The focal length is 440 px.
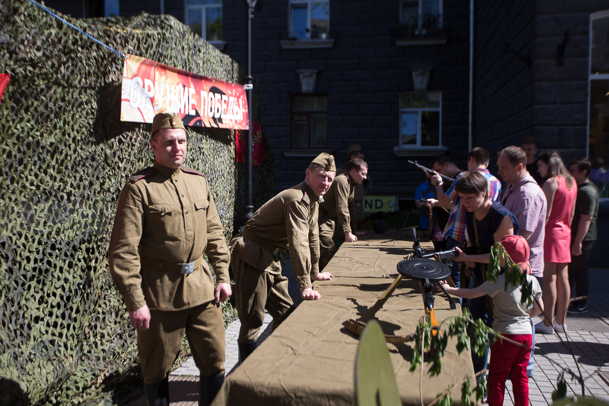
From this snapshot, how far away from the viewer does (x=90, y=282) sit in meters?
2.99

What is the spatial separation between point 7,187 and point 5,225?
0.21 metres

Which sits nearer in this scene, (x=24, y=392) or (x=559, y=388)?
(x=559, y=388)

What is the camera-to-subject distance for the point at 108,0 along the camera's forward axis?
44.1 ft

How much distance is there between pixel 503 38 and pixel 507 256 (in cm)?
875

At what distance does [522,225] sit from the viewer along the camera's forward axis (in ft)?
11.6

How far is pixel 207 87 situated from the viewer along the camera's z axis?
4.58 meters

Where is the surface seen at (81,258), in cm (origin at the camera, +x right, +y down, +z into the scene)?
(-149, 37, 292)

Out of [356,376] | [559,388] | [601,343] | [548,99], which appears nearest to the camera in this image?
[356,376]

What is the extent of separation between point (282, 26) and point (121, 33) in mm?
10326

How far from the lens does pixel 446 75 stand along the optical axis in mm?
12453

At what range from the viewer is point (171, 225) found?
8.30 feet

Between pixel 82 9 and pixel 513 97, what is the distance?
42.0ft

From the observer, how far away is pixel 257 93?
677cm

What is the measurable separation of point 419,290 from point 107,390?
2.34 metres

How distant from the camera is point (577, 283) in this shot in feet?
17.1

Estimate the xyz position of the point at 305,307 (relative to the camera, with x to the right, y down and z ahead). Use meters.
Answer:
(0.01, 0.63, 2.61)

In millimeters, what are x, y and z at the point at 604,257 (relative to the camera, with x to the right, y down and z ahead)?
(5186, 944, 7559)

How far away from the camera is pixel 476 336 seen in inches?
57.2

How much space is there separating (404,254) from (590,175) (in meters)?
5.18

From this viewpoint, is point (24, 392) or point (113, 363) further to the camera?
point (113, 363)

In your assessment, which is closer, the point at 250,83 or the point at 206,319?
the point at 206,319

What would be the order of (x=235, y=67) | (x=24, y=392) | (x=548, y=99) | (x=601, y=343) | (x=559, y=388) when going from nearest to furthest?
(x=559, y=388)
(x=24, y=392)
(x=601, y=343)
(x=235, y=67)
(x=548, y=99)
